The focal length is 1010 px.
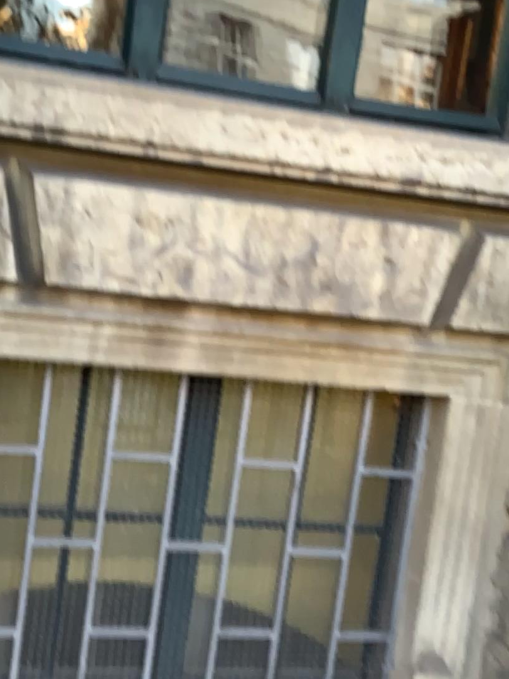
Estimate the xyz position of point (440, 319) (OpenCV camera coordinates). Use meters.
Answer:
(0.48, -0.05, 2.59)

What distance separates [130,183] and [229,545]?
1.06 meters

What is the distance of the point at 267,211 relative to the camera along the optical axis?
242 cm

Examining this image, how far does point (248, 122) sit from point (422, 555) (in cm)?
129

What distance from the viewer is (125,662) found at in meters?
2.77

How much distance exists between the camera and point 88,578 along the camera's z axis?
267cm

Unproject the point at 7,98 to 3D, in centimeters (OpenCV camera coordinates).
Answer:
(-53, -52, 215)

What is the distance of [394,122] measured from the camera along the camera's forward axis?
8.22ft

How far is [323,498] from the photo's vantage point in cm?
283

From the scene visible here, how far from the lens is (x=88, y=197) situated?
229 centimetres

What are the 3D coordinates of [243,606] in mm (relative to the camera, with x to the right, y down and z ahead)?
(-31, 741, 2817)

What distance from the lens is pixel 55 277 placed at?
2.31 m

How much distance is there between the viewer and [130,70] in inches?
100

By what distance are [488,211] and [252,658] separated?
1.39 m

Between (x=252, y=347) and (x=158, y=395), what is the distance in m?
0.30

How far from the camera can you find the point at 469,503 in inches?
108
